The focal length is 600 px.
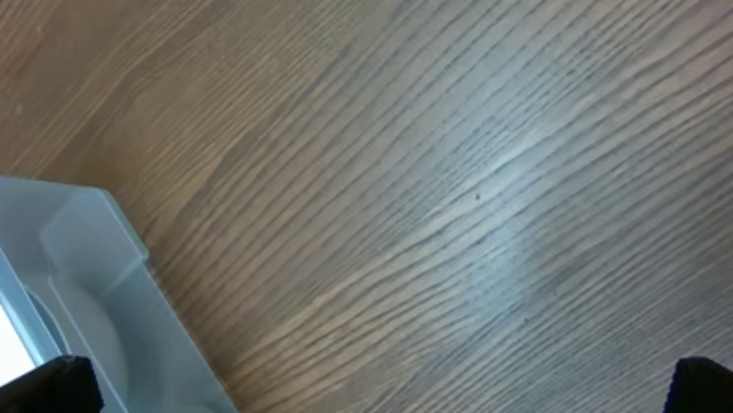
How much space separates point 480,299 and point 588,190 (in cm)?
9.0

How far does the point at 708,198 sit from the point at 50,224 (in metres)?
0.403

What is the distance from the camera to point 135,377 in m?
0.431

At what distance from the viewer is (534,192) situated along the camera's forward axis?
35.0 centimetres

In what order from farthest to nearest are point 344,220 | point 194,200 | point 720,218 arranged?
point 194,200 → point 344,220 → point 720,218

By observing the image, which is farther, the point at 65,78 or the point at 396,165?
the point at 65,78

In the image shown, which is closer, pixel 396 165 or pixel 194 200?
pixel 396 165

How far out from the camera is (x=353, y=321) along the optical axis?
1.287 ft

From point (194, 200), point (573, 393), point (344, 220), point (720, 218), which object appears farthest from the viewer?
point (194, 200)

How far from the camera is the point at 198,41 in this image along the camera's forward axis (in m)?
0.427

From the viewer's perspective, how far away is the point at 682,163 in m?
0.323

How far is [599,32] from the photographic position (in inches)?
13.19

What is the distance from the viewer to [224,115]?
421 mm

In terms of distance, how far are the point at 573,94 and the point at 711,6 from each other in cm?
8.5

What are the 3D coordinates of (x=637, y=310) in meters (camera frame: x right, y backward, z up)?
(0.151, -0.333, -0.058)

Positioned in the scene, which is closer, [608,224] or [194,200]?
[608,224]

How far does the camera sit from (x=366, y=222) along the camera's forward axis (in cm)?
38.7

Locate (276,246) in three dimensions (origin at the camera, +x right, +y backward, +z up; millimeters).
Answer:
(-61, -410, -26)

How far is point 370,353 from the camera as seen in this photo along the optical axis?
389 millimetres

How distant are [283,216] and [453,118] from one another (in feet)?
0.432

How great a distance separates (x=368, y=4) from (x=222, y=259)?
0.201 m

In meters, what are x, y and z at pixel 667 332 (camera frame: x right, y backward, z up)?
(0.165, -0.329, -0.069)

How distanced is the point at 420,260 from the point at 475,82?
0.115 m
